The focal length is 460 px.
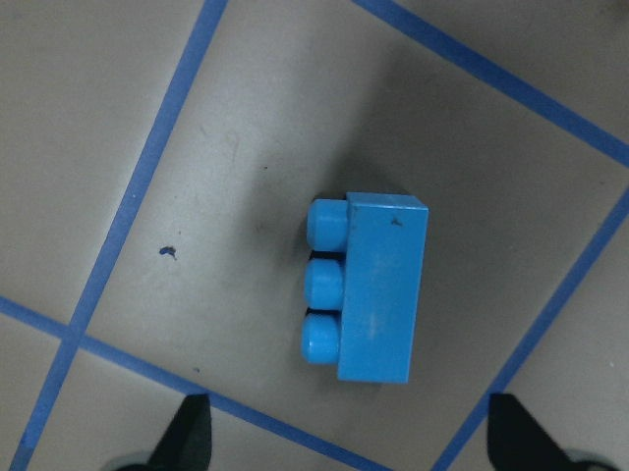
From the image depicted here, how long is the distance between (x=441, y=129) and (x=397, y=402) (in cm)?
16.4

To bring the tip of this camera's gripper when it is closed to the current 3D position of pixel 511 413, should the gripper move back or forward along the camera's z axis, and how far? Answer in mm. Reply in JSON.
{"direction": "back", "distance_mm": 31}

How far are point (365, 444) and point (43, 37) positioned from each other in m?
0.29

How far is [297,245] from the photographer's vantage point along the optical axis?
251mm

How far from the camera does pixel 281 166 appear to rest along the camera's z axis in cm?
23.9

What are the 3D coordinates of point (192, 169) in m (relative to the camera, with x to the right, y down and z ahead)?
(-0.065, -0.036, 0.239)

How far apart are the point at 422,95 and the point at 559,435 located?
0.23 m

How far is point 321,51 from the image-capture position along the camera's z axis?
0.22 metres

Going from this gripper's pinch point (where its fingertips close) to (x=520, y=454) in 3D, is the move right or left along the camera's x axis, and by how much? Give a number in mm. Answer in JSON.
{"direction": "right", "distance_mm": 42}

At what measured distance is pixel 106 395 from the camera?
273 millimetres

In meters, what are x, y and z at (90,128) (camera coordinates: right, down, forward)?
(-0.115, -0.056, 0.231)

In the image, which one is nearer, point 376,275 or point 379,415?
point 376,275

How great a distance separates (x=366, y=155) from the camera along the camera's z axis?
0.782 ft

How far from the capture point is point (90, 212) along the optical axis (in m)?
0.24

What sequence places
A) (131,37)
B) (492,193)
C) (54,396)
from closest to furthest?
1. (131,37)
2. (492,193)
3. (54,396)

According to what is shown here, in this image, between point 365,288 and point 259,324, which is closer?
point 365,288

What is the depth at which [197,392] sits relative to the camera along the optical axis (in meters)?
0.27

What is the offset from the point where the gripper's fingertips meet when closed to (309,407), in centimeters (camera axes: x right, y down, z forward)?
(-1.7, 4.7, 11.8)

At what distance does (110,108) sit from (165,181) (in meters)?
0.04

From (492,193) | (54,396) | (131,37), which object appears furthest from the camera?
(54,396)

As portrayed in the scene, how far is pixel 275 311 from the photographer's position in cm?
26.1

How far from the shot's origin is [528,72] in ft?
0.75

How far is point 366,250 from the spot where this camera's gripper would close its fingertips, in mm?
79

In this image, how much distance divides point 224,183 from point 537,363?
0.692 feet

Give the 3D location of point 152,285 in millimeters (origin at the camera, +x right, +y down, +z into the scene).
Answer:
(-92, 27, 255)

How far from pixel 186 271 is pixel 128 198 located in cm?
4.9

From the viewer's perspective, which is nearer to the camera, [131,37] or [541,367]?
[131,37]
